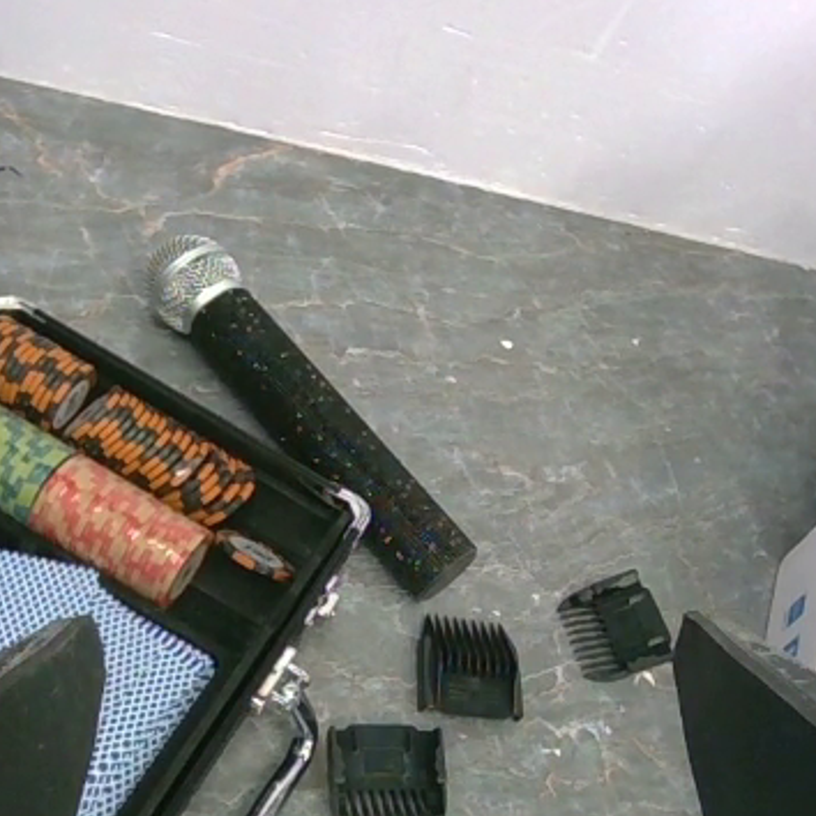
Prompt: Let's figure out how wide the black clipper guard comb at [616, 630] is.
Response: Roughly 1.9 inches

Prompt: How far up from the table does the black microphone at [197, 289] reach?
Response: Roughly 1.7 inches

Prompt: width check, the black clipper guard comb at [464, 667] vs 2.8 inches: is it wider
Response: No

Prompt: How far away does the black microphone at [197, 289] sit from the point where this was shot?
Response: Roughly 20.0 inches

